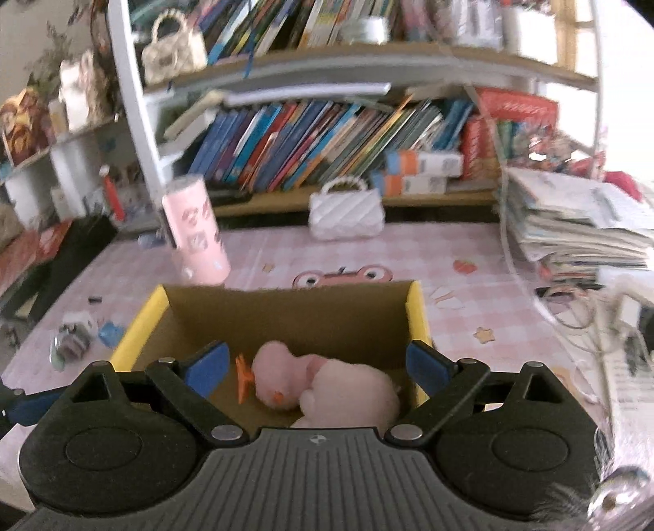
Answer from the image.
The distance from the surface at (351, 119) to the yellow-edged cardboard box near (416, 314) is 46.3 centimetres.
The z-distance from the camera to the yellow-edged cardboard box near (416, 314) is 21.6 centimetres.
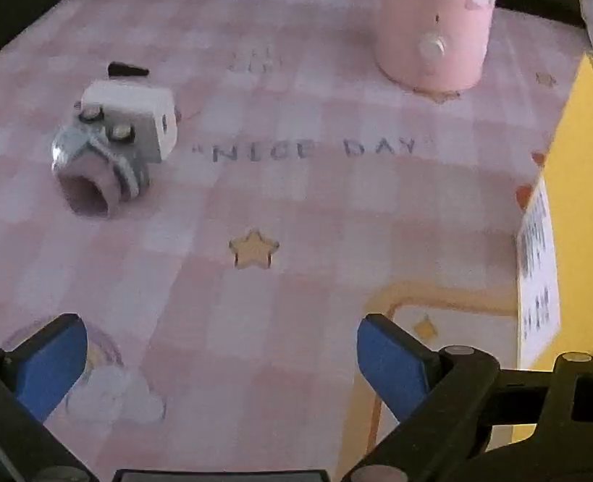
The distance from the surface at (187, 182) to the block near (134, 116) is 5.1 centimetres.
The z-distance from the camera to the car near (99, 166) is 27.8 centimetres.
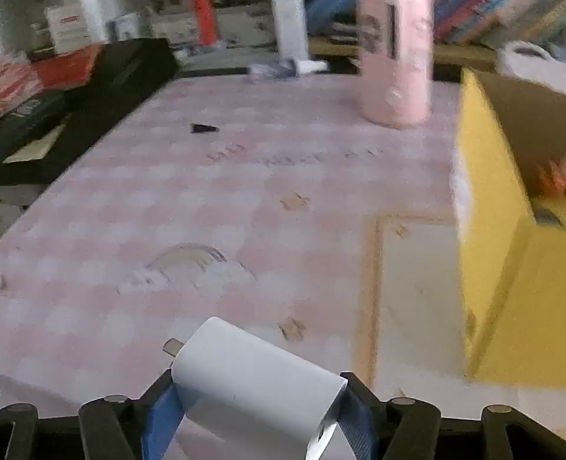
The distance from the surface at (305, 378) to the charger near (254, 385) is 1.4 centimetres.
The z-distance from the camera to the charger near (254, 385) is 11.0 centimetres.
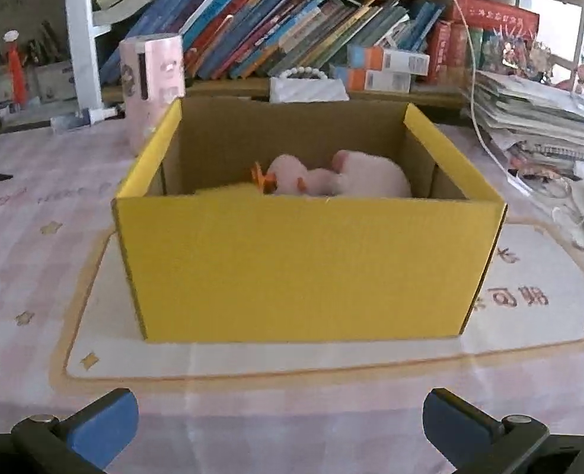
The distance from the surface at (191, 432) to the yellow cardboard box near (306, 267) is 13.2 centimetres.
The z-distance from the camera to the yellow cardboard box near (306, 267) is 27.7 centimetres.
